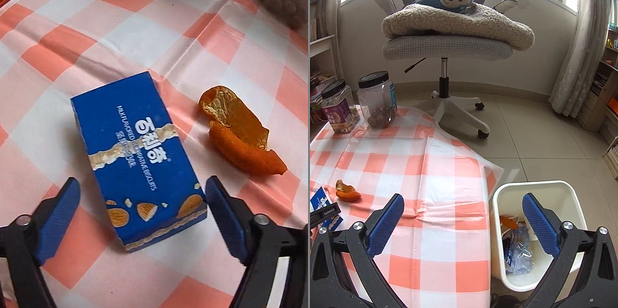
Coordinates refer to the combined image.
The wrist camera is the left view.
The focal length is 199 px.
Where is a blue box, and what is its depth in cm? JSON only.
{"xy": [137, 160], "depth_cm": 10.7}
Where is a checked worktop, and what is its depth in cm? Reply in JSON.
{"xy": [50, 52], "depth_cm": 16.1}
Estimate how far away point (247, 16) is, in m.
0.20
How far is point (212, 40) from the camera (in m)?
0.17
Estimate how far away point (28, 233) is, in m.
0.06
